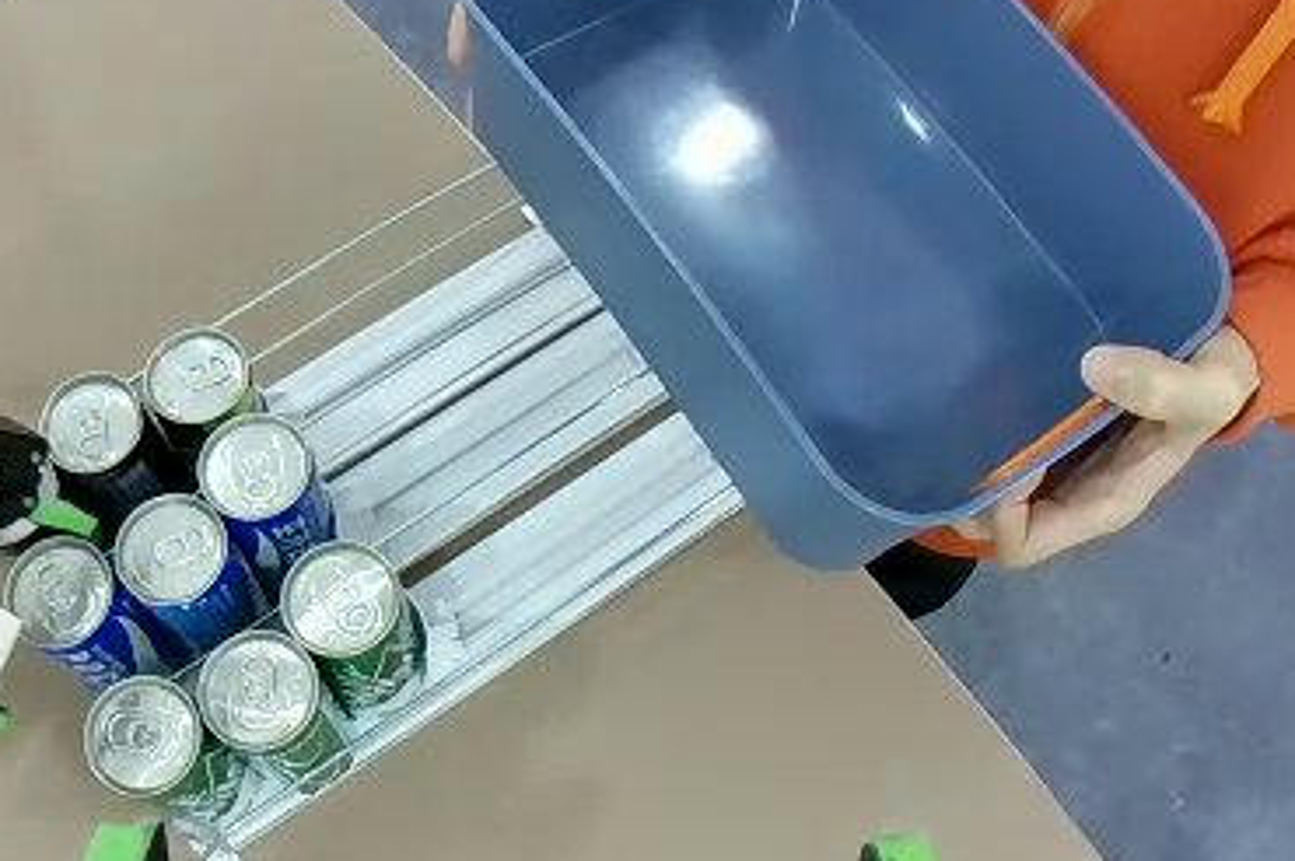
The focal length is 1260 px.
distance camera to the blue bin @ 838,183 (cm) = 53.7
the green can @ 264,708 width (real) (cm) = 4.9
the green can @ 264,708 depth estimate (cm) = 51.6
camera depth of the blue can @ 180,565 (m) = 0.540
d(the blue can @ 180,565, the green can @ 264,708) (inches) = 3.0
